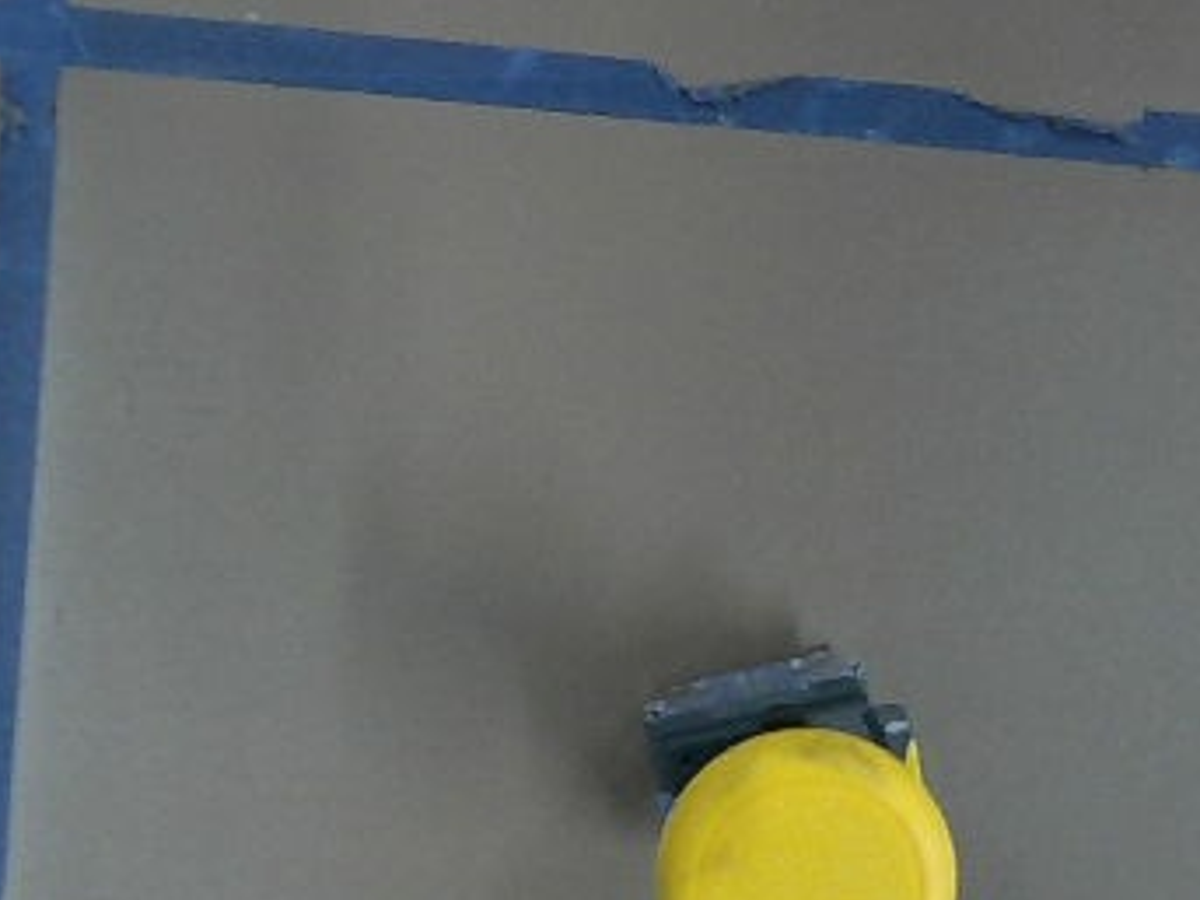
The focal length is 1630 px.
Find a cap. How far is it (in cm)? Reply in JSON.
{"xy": [806, 873], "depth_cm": 20.7}
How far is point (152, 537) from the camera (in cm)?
27.9
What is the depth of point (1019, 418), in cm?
28.0
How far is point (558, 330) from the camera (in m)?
0.28
